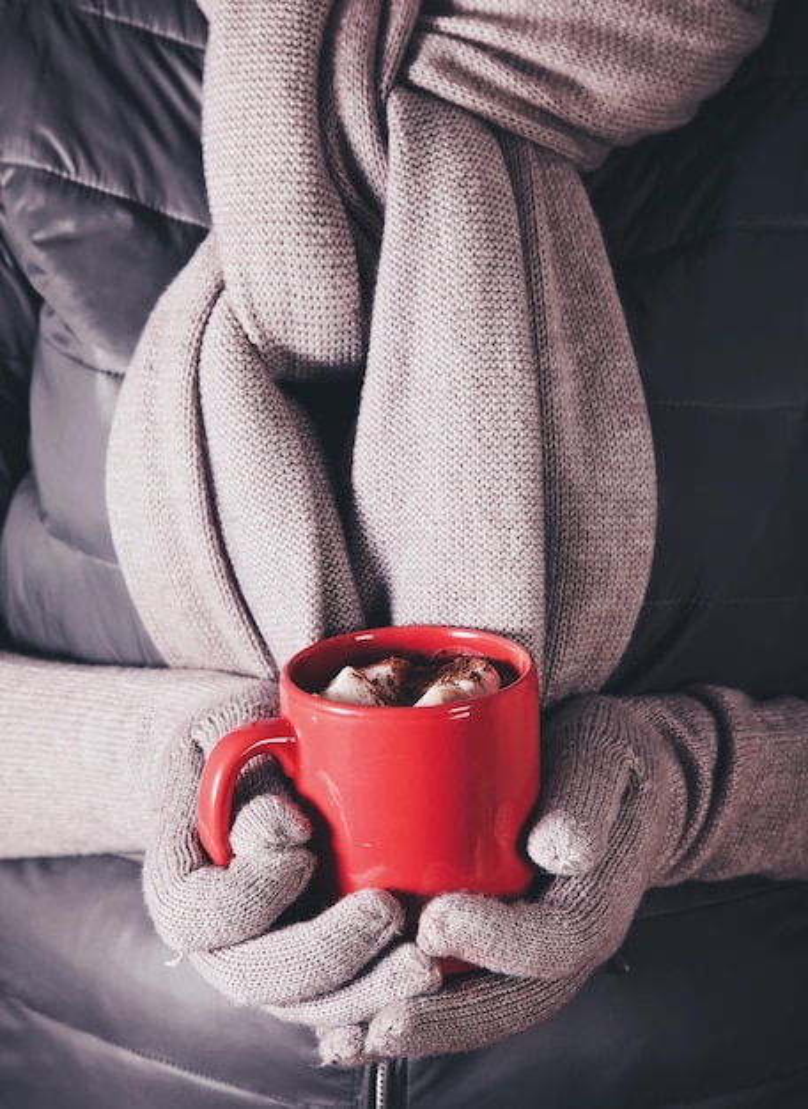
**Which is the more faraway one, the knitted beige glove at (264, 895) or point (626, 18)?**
Point (626, 18)

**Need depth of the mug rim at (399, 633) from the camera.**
666 millimetres

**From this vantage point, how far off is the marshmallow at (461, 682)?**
610 millimetres

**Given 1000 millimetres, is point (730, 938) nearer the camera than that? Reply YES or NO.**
YES

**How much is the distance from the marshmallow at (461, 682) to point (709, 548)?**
220 millimetres

